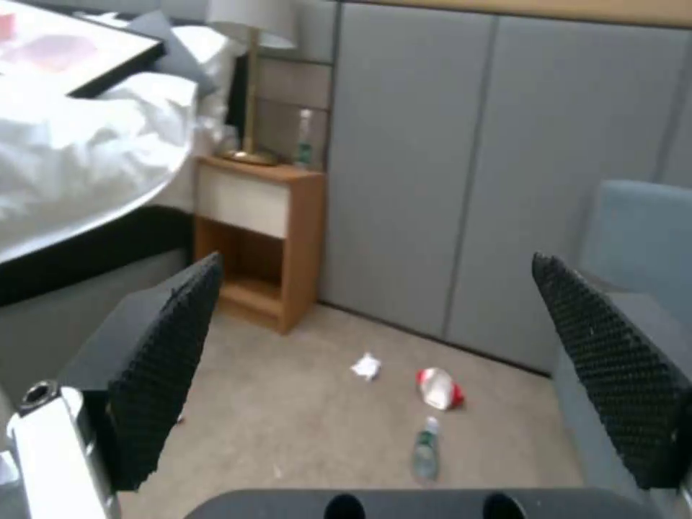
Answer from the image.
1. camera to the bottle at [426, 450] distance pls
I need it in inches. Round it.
32
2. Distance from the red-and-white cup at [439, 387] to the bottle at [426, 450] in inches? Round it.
10
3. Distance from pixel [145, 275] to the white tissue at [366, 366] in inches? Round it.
29
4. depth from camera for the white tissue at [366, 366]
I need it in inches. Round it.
45
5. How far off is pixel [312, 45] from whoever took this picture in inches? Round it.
52
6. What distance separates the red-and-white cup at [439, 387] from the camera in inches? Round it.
41
